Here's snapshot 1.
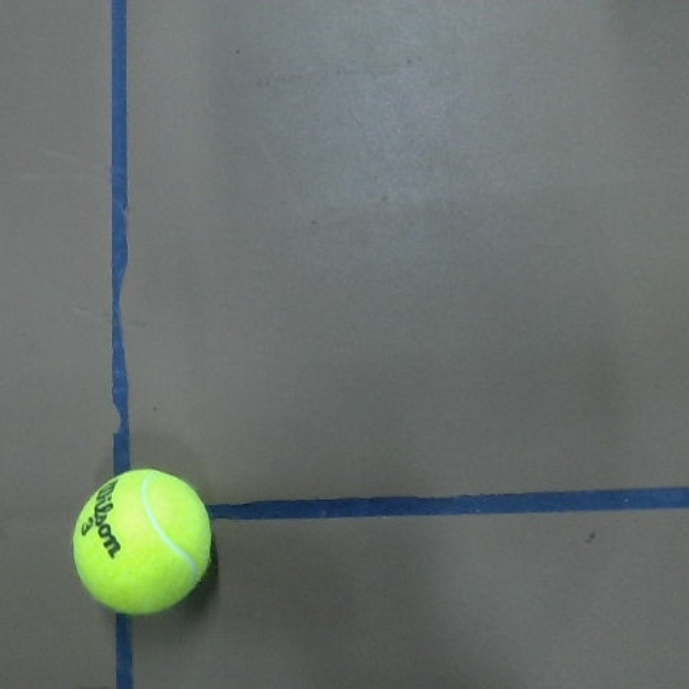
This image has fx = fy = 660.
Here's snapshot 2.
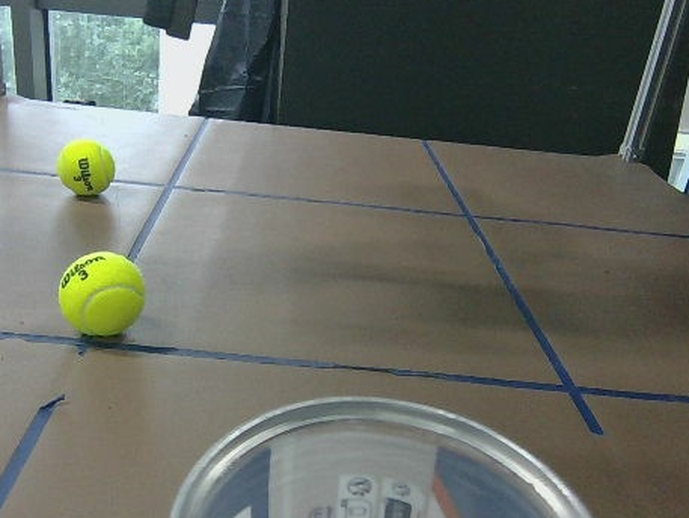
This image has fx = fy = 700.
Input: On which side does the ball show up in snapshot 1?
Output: Left
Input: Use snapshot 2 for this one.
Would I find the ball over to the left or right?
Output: Left
